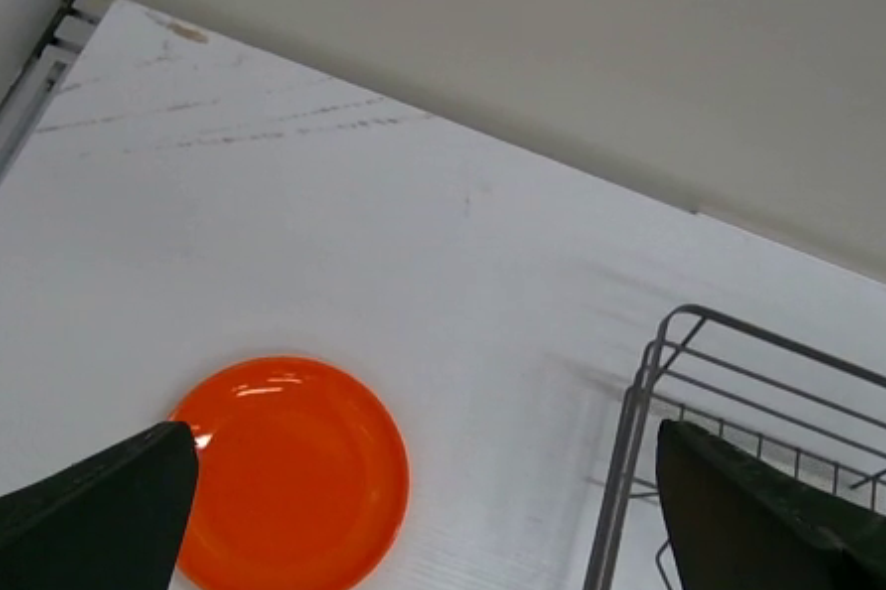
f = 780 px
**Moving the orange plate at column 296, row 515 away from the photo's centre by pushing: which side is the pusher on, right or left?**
Right.

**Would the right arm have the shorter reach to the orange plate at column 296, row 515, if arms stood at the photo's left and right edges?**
No.

